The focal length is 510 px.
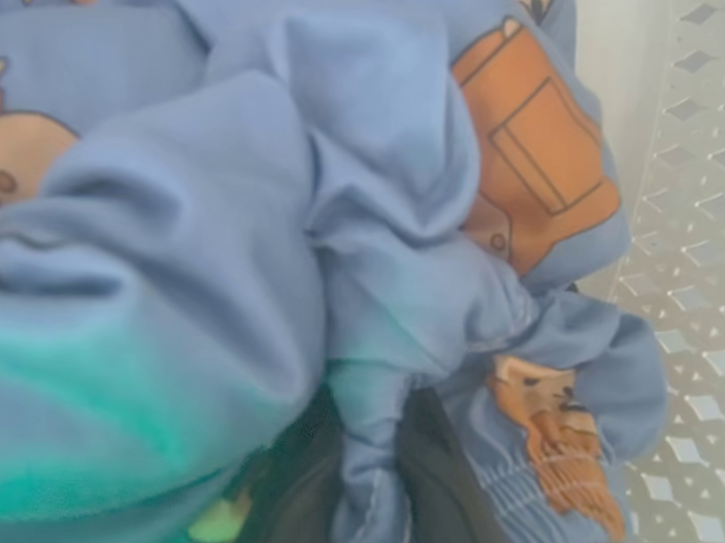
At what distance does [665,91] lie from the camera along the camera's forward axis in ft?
0.40

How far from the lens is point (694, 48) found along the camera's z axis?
0.12 metres

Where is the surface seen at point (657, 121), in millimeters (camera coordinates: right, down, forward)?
(75, -38, 125)

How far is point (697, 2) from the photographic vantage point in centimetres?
11.2

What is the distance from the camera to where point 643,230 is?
128 mm

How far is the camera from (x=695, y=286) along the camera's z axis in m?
0.11

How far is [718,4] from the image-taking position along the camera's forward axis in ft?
0.35

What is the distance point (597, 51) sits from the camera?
0.436ft

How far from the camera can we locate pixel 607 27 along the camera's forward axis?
0.425 feet

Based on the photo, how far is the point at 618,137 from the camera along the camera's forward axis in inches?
5.34
